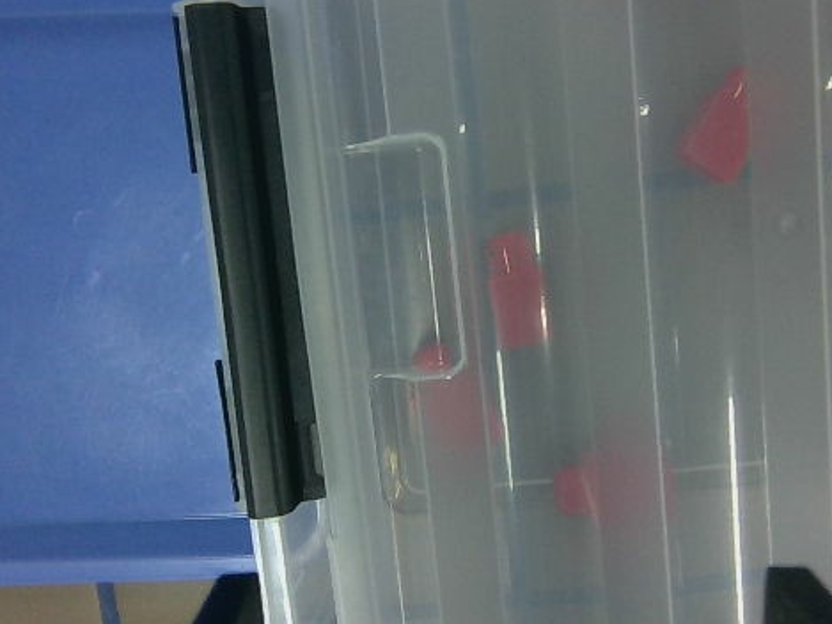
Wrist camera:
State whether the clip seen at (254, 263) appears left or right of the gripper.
Left.
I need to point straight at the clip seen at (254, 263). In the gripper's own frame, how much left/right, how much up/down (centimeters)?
Left: 7.6 centimeters, up: 5.4 centimeters.
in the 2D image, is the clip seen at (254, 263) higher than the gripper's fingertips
Yes.
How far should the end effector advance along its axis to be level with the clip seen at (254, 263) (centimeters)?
11.8 centimeters.
